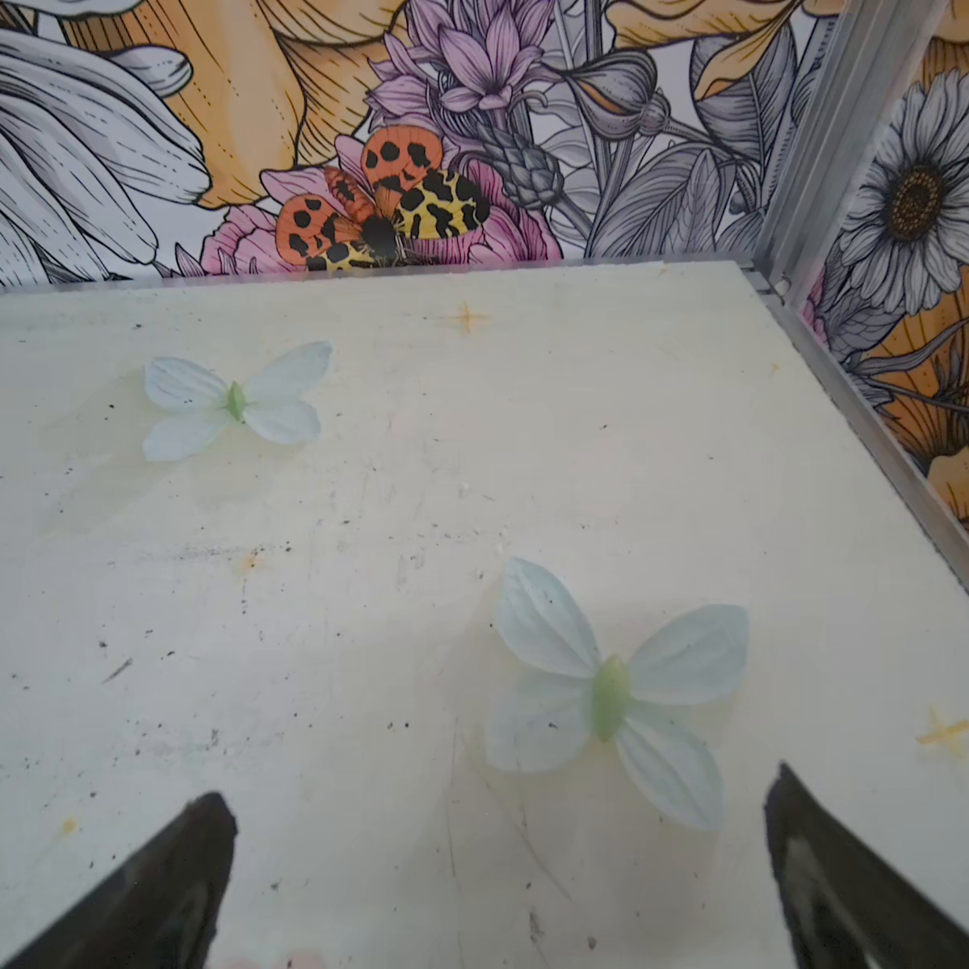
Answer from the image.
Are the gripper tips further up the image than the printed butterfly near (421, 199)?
no
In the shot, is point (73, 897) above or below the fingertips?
below
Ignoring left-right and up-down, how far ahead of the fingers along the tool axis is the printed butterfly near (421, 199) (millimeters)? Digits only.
372
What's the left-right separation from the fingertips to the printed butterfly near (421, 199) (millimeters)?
51 left
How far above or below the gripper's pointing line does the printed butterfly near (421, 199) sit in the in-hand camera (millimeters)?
97 up
